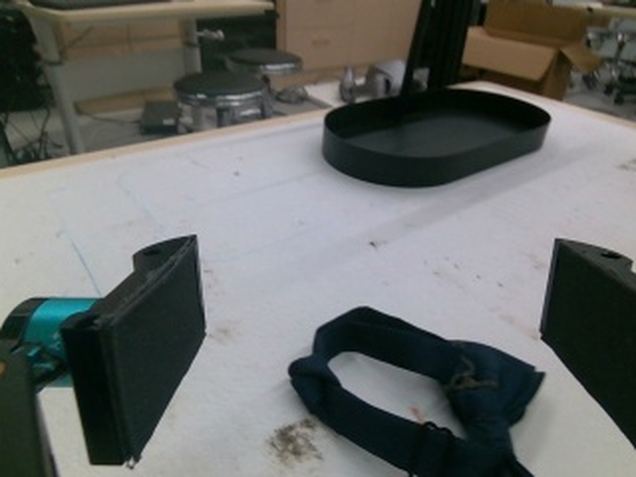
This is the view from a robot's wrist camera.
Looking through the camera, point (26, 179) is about 37 centimeters away.
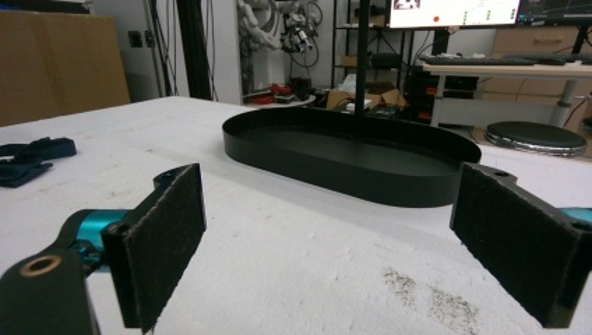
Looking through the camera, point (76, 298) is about 5 centimeters away.
